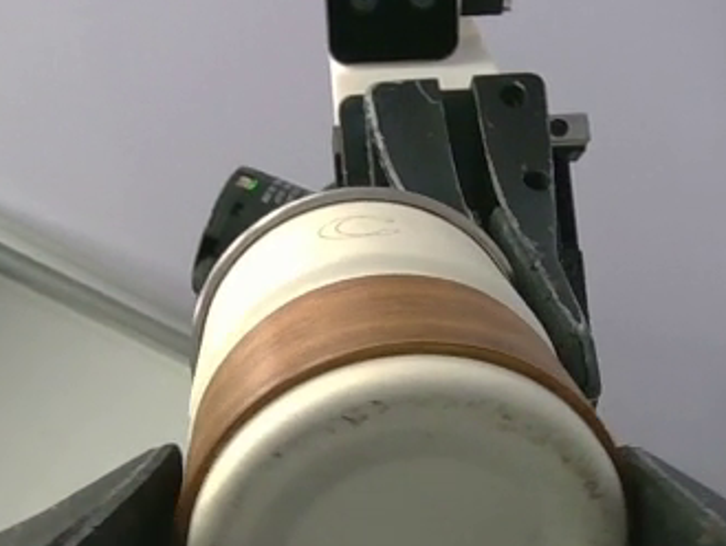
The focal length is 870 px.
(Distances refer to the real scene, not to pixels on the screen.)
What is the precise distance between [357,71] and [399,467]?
192 millimetres

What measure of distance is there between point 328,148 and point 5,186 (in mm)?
306

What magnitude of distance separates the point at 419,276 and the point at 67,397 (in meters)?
2.863

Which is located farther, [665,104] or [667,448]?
[667,448]

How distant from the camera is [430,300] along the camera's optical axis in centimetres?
12.7

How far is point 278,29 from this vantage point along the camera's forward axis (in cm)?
61.9

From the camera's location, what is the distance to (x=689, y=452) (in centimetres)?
73.2

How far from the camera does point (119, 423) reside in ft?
9.133

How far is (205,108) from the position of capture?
672 mm

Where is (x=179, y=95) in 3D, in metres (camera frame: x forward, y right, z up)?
(0.672, -0.137, 0.131)

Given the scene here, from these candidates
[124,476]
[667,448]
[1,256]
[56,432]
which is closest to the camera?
[124,476]

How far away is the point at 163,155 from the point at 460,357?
0.628m

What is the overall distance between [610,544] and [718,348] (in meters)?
0.605

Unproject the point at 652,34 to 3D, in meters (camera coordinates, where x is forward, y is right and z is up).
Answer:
(0.553, 0.182, 0.149)

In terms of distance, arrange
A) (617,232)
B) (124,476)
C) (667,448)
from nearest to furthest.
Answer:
(124,476)
(617,232)
(667,448)

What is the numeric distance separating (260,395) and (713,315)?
0.607m

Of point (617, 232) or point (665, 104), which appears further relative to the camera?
point (617, 232)

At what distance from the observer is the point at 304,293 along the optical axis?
0.138m

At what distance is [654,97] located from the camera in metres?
0.573

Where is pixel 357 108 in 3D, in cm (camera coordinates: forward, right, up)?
(26.0, -0.1, 4.7)

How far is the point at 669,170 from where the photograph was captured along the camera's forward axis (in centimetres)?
59.8

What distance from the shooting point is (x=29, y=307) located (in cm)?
303.0

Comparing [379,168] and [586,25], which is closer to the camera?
[379,168]
